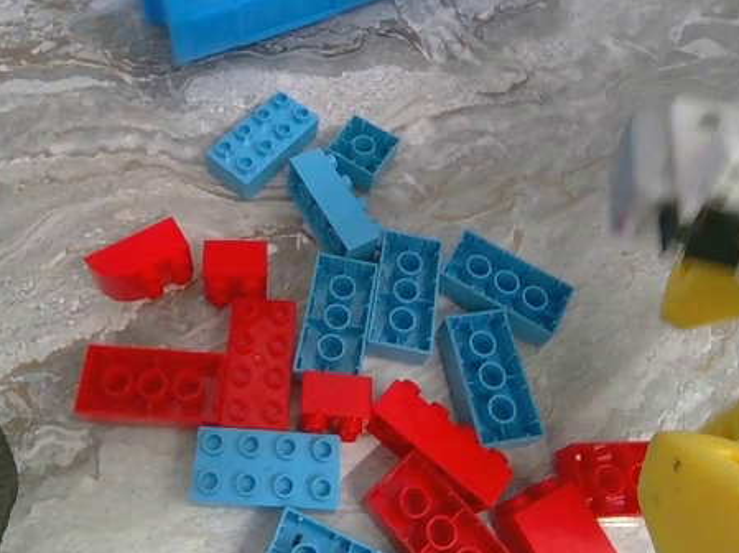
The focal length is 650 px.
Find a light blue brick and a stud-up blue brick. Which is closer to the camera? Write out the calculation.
Light blue brick: at (491, 392), depth: about 30.6 cm
Stud-up blue brick: at (246, 158), depth: about 35.9 cm
Comparison: 30.6 < 35.9
Closer: light blue brick
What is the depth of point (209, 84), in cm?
41.3
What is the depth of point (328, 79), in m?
0.423
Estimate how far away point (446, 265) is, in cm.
33.4
